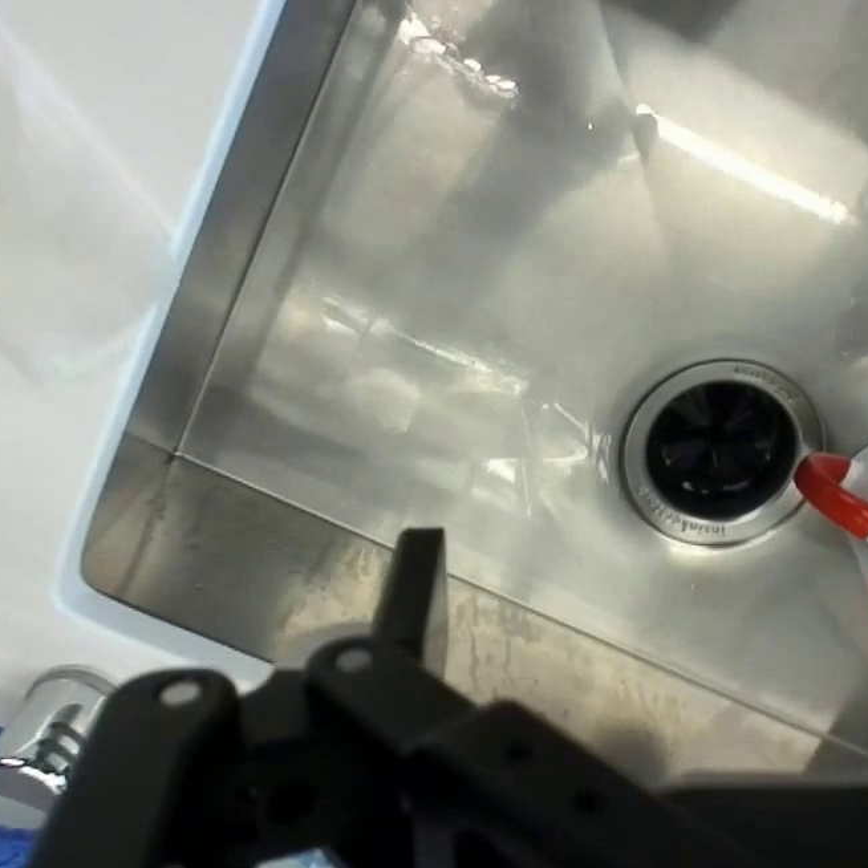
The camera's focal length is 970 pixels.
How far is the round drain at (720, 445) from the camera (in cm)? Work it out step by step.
Physical size: about 11.6 cm
Endpoints: (684, 540), (752, 364)
Size in pixels = sqrt((752 - 684)^2 + (540 - 364)^2) = 189 px
Depth = focal length * physical size / size in pixels = 970 * 11.6 / 189 = 59.5 cm
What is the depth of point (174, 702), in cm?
10.5
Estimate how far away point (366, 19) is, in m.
0.476
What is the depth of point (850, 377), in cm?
54.8
